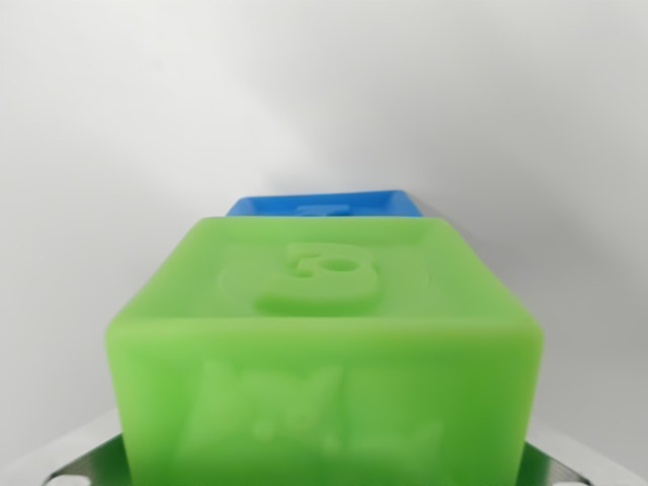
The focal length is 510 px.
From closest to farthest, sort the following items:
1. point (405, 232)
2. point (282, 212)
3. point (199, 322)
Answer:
point (199, 322), point (405, 232), point (282, 212)

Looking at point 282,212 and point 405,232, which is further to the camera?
point 282,212

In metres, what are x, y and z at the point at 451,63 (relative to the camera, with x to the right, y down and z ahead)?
(0.036, -0.054, 0.154)

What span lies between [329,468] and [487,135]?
0.378ft

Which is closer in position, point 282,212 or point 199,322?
point 199,322

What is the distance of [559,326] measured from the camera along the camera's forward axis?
6.95 inches

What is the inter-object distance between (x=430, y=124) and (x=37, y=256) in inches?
5.26

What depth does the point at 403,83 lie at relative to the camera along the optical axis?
0.155m

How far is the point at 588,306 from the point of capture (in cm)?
17.5

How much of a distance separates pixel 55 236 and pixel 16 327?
0.036 meters

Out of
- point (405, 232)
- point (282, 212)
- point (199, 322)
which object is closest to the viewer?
point (199, 322)

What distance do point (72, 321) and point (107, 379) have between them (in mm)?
24

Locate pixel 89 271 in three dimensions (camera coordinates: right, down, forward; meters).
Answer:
(-0.080, 0.009, 0.171)

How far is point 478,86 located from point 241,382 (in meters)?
0.120

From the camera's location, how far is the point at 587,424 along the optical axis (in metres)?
0.187

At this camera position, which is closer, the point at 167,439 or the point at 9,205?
the point at 167,439

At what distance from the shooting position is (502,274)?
0.171 meters

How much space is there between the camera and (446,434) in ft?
0.260

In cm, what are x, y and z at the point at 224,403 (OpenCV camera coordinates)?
(-1.6, 2.3, 7.6)

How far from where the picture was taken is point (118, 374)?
74 millimetres

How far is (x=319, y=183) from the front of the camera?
0.163m

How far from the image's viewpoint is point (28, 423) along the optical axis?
0.609 ft

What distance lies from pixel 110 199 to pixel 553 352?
0.515 feet
